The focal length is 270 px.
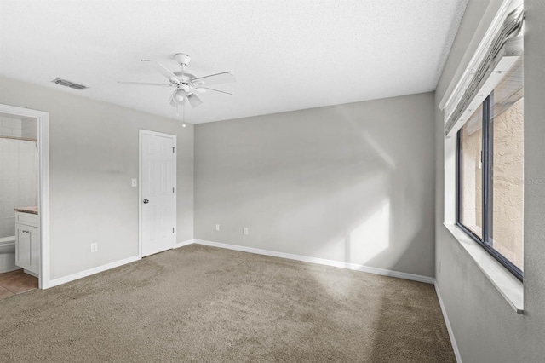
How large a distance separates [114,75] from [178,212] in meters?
2.81

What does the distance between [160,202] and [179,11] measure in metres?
3.56

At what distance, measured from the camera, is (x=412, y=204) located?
11.4ft

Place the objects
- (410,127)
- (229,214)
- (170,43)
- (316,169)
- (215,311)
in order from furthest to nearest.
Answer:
(229,214), (316,169), (410,127), (215,311), (170,43)

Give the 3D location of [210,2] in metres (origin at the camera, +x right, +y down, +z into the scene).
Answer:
(-0.39, -1.13, 1.69)

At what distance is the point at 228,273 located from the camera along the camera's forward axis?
3.72 m

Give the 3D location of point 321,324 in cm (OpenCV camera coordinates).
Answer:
(45, 130, 243)

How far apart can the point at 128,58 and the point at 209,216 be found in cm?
328

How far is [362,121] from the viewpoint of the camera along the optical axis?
12.4ft

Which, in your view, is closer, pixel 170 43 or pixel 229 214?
pixel 170 43

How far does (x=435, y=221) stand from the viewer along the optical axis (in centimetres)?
329

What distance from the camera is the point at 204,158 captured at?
5.25 metres

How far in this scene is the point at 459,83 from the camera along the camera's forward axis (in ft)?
6.19

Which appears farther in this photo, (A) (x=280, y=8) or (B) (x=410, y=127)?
(B) (x=410, y=127)

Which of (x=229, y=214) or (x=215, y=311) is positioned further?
(x=229, y=214)

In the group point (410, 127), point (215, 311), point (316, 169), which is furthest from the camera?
point (316, 169)

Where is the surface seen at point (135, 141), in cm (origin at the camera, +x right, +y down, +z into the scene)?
(-218, -63, 425)

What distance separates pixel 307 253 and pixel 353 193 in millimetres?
1205

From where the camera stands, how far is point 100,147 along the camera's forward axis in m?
3.79

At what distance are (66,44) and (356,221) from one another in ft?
12.2

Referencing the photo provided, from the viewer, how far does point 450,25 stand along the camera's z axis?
1.93m

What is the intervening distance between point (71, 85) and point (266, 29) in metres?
2.61

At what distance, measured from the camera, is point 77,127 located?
352 cm
